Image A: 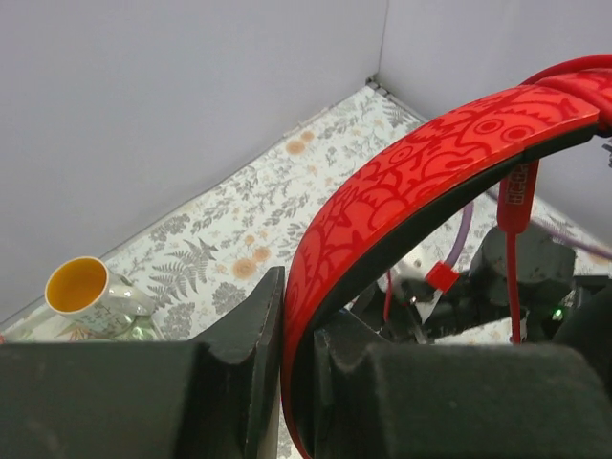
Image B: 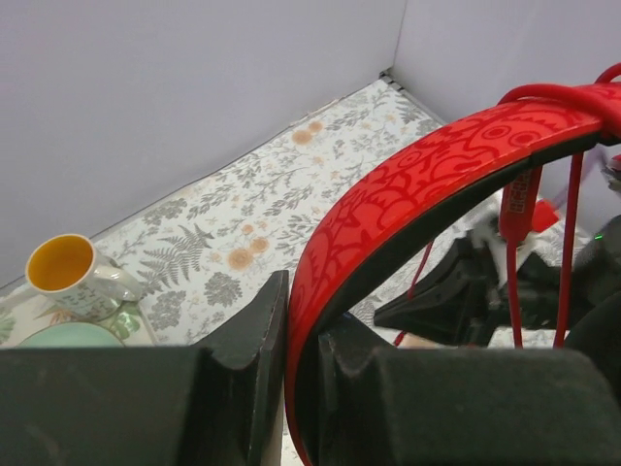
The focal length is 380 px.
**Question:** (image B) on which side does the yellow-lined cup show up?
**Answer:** left

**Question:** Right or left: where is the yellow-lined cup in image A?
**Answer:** left

